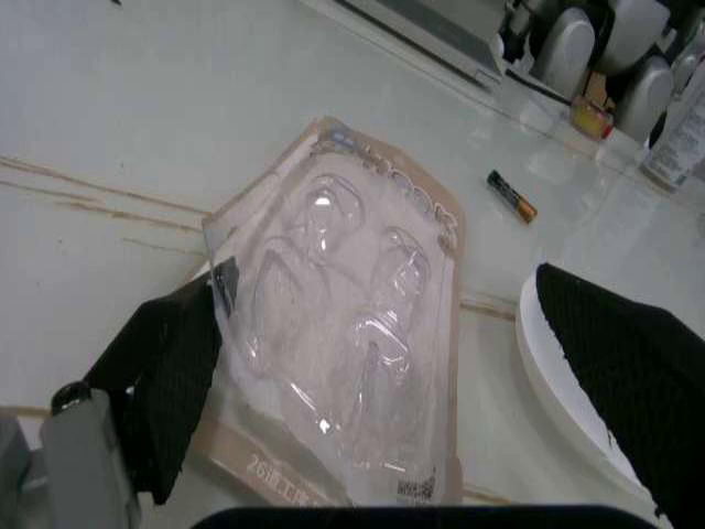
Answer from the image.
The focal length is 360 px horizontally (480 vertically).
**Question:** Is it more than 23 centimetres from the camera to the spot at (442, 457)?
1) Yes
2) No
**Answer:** 2)

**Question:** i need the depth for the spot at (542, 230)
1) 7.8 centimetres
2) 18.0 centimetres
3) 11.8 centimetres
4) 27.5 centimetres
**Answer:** 4)

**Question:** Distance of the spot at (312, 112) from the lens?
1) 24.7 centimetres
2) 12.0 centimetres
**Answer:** 1)

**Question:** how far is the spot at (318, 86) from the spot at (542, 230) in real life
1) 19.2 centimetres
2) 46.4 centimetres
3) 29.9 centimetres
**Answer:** 1)

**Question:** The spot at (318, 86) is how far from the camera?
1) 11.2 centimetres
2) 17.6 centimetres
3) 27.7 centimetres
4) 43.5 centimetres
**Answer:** 3)

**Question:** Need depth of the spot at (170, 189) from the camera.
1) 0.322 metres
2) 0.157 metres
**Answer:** 2)

